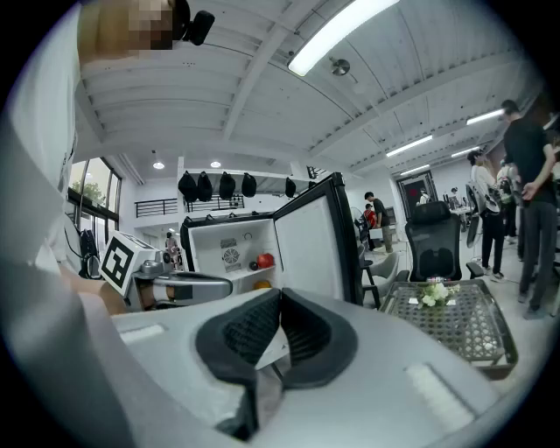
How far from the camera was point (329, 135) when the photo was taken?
2.386 meters

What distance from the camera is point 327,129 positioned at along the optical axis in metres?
2.185

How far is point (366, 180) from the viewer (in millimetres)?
4186

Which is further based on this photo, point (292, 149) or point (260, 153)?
point (292, 149)

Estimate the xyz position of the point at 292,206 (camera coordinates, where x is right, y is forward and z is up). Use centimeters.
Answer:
(4.1, 44.4, 5.4)

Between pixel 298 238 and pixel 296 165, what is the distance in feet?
8.357

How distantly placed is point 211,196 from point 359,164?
440.9 cm

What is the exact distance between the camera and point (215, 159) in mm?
2401

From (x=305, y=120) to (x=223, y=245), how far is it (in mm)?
2370

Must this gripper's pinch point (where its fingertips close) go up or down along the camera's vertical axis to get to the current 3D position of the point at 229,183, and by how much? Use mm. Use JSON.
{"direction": "up", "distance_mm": 414}

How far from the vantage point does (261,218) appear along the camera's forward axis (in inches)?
24.29

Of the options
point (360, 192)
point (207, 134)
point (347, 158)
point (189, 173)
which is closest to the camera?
point (189, 173)

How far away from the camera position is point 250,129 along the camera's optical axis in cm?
194.1

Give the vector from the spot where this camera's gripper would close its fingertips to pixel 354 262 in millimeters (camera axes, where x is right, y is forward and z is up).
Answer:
(158, 136, -27)

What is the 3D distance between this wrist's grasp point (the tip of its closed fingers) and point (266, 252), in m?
0.624

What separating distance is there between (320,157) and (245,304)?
12.129ft

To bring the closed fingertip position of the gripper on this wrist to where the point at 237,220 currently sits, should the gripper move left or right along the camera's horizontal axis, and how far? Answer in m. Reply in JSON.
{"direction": "left", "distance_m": 0.178}

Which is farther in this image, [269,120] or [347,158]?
[347,158]

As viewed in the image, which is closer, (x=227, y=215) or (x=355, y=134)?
(x=227, y=215)

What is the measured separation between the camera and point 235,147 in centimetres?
194.4

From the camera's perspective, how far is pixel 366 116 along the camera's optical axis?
172.2 centimetres

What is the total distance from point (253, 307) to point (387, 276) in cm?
148.5

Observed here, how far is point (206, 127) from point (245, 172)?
49.26 inches

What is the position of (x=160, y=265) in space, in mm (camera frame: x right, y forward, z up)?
(-182, 154, -65)

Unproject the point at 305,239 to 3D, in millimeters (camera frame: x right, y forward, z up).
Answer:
(79, 409, -52)

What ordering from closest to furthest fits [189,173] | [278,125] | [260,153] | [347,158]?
[189,173] < [278,125] < [260,153] < [347,158]

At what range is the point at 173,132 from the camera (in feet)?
4.595
